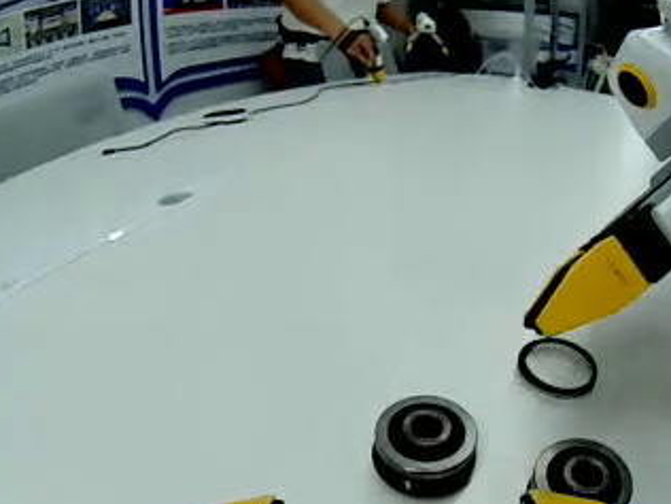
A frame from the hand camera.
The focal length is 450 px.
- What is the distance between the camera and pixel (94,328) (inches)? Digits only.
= 11.0
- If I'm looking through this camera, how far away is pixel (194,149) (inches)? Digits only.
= 27.5
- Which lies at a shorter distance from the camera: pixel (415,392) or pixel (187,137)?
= pixel (415,392)
